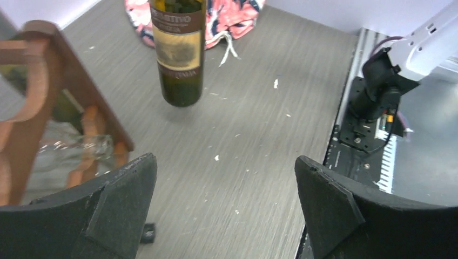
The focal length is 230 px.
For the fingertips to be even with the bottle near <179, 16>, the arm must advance 20.4 cm.
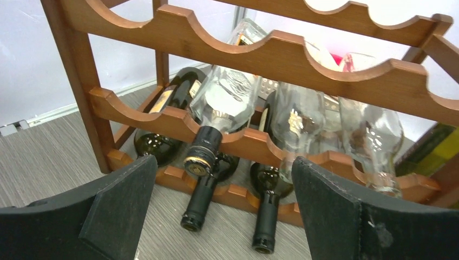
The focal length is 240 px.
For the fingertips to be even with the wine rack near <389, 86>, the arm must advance 6.5 cm.
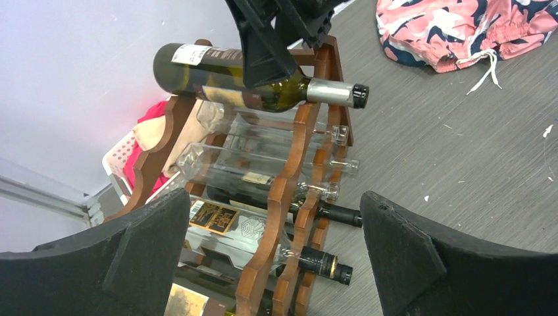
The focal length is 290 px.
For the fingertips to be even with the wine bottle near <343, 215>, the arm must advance 15.7 cm.
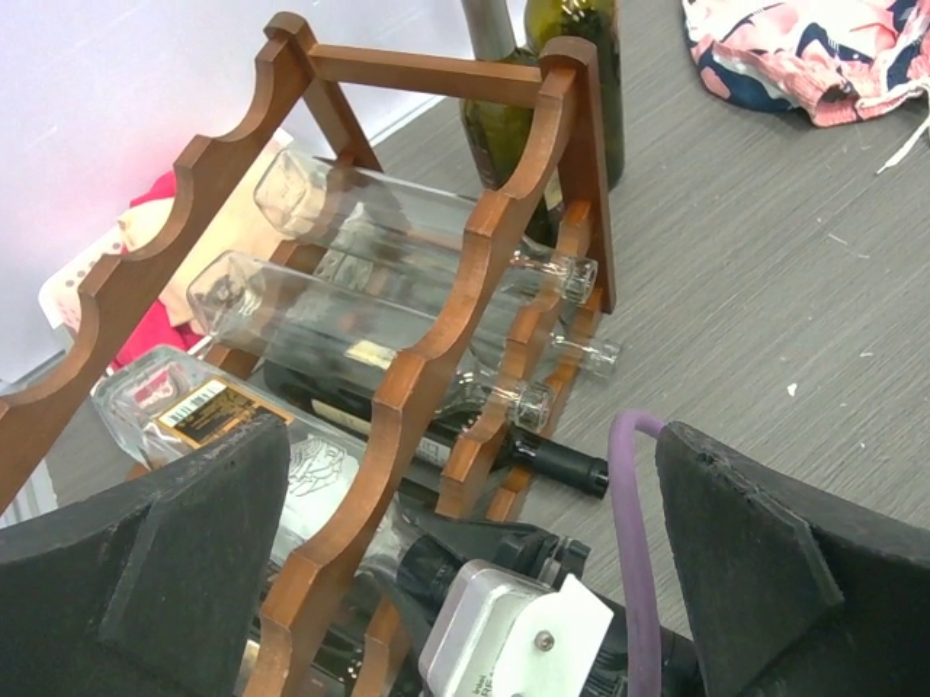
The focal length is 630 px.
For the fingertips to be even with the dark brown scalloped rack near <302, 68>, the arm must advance 34.7 cm.
